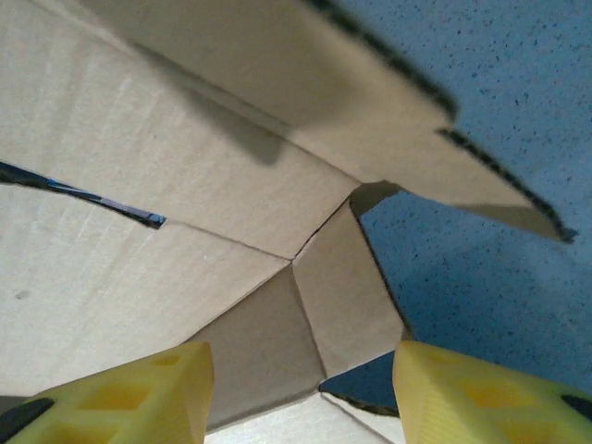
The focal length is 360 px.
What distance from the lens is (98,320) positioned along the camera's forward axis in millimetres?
174

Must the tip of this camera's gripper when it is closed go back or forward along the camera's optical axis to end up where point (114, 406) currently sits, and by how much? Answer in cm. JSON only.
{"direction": "back", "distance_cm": 2.1}

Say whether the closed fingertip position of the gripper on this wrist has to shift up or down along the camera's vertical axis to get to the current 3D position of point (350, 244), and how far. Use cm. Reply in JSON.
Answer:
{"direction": "up", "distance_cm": 2.8}

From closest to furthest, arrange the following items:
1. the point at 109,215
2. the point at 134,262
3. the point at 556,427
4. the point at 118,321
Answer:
the point at 556,427
the point at 109,215
the point at 134,262
the point at 118,321

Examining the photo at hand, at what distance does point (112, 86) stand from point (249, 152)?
3.7 cm

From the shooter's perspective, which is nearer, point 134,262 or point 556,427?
point 556,427

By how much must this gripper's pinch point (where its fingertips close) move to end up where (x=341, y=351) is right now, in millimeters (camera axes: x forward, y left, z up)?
(29, -14, -8)

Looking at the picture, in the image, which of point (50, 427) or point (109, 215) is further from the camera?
point (109, 215)

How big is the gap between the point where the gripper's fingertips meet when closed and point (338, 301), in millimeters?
34

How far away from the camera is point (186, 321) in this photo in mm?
182

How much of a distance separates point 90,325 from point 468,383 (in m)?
0.173

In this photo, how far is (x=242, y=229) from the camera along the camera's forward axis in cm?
13.0

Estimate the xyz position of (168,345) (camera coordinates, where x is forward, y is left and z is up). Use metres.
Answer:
(0.203, 0.072, -0.068)

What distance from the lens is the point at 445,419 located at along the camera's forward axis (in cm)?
6.2

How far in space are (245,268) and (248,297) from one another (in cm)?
2.4

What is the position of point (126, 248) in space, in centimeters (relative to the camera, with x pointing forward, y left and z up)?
(13.2, 6.3, -0.8)

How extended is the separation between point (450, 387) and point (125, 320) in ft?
0.514

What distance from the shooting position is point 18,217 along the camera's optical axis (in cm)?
11.5

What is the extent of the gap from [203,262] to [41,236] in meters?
0.056

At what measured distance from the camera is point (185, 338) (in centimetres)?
19.8

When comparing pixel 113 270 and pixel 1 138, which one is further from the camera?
pixel 113 270

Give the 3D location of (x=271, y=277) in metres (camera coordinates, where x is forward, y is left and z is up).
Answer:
(0.157, 0.011, -0.023)

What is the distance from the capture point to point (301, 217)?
0.128 meters

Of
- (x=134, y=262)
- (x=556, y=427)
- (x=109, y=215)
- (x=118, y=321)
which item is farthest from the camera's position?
(x=118, y=321)

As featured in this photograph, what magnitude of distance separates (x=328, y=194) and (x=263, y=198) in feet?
0.070

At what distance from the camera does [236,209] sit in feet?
0.399

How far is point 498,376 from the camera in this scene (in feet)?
0.233
